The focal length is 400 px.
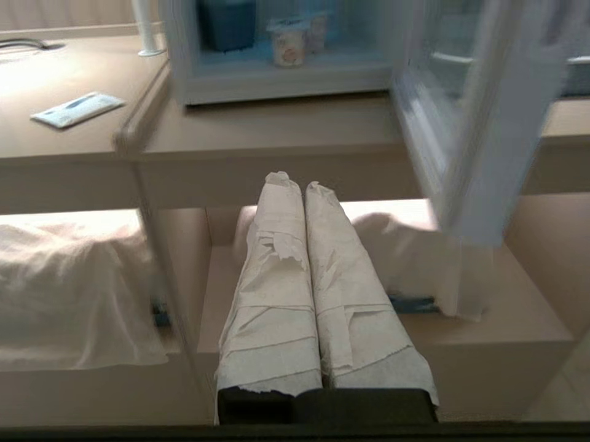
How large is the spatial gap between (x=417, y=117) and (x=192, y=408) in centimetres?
89.5

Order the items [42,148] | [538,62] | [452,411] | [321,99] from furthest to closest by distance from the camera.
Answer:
[452,411]
[321,99]
[42,148]
[538,62]

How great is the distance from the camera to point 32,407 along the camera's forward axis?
3.093 feet

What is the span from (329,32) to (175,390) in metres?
0.859

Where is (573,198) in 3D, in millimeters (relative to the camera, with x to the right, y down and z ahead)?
(578, -47, 874)

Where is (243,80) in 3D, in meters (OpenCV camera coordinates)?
(-0.083, -0.218, 0.615)

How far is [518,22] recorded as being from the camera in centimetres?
24.8

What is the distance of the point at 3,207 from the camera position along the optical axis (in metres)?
0.572

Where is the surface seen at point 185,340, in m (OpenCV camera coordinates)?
(-0.234, 0.251, 0.824)

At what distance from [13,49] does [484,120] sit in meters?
1.174

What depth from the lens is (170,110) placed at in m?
0.640

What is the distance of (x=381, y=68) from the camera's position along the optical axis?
2.097 feet

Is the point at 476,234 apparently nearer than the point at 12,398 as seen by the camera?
Yes

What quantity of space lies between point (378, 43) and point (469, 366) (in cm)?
73.7

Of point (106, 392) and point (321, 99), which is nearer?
point (321, 99)

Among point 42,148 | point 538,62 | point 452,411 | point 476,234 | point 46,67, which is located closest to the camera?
point 538,62

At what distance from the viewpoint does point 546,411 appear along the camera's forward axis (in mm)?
1193

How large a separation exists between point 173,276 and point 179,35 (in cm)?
40.0

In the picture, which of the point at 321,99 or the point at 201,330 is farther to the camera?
the point at 201,330

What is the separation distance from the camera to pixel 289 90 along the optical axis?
0.637 metres

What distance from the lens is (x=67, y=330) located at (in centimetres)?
84.5

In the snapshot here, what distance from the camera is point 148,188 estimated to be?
58.4 cm

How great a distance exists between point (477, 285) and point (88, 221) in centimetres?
84.8
